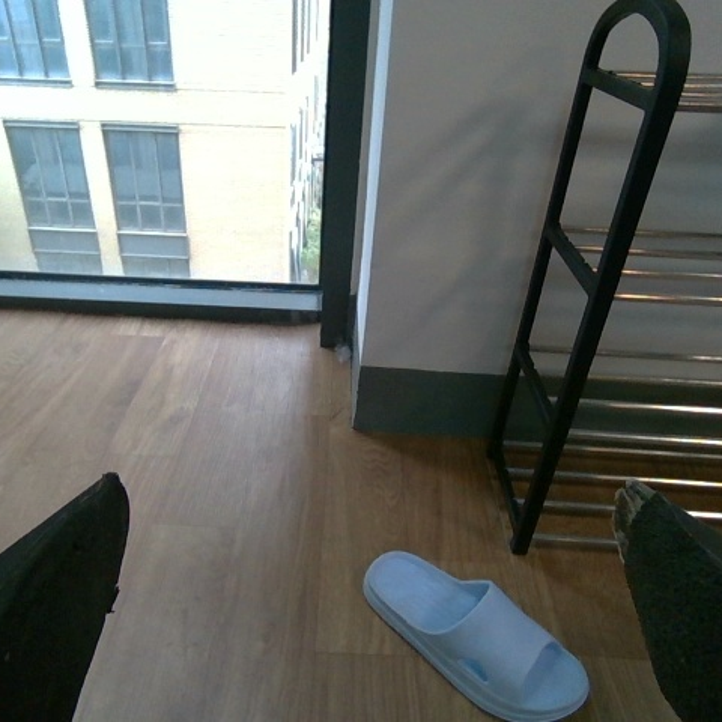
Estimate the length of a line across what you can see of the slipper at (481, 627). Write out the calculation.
Real span ≈ 9.8 cm
Endpoints: (441, 673), (508, 599)
Span in the image = √((508 - 441)² + (673 - 599)²) = 100 px
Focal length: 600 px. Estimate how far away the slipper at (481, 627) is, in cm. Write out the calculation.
Distance = focal length × real span / span in the image = 600 × 9.8 / 100 = 58.8 cm
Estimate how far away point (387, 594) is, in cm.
63.7
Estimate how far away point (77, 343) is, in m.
1.141
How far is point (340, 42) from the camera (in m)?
0.823
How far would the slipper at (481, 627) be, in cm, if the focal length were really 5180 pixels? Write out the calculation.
Distance = focal length × real span / span in the image = 5180 × 9.8 / 100 = 507.6 cm
